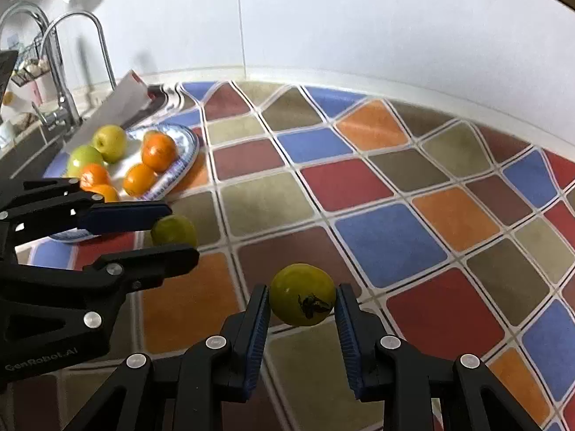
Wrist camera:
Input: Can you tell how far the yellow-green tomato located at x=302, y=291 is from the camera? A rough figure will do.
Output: 11 cm
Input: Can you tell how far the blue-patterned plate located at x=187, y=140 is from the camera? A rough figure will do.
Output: 29 cm
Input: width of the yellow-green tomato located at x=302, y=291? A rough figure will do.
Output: 3 cm
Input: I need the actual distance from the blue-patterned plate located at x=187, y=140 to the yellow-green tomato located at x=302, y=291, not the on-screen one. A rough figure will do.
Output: 26 cm
